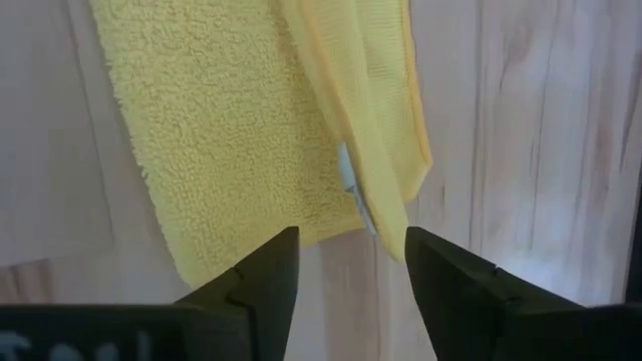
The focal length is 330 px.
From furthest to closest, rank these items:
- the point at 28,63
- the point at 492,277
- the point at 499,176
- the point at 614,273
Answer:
the point at 614,273, the point at 499,176, the point at 28,63, the point at 492,277

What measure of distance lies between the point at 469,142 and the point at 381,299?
11.2 cm

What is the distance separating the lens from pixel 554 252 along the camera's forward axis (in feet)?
0.885

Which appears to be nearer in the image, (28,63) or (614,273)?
(28,63)

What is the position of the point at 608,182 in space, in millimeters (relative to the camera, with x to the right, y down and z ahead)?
(259, 0, 292)

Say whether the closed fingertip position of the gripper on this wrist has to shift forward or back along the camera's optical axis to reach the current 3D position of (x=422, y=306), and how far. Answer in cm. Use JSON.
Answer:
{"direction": "back", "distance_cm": 1.7}

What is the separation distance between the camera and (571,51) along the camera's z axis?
23.8cm

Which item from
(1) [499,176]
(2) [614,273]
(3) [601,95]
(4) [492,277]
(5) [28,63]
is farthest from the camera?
(2) [614,273]

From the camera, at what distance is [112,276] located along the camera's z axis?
12.8cm

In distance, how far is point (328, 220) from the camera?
0.167m

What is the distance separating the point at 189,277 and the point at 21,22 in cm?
10.8

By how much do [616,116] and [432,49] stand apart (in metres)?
0.220

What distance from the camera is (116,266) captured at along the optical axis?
12.8 centimetres

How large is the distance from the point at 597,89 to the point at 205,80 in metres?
0.301

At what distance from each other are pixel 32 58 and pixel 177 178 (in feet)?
0.198

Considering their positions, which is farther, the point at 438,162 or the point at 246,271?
the point at 438,162

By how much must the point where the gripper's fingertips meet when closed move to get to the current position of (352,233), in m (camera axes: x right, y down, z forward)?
(0.005, 0.009, 0.067)

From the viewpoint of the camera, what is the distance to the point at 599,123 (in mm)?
270

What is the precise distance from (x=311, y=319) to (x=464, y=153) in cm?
13.6

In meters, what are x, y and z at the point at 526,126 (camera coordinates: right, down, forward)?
(0.143, -0.039, 0.228)

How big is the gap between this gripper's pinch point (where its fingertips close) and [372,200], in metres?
0.057

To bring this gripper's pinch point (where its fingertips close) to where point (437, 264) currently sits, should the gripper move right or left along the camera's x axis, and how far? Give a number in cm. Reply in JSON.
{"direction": "right", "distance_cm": 1.8}

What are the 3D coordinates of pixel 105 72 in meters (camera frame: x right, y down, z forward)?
(-0.079, -0.040, 0.117)

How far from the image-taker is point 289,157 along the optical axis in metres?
0.153

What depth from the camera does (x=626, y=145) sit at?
296 millimetres

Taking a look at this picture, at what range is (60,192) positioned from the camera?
11.7cm
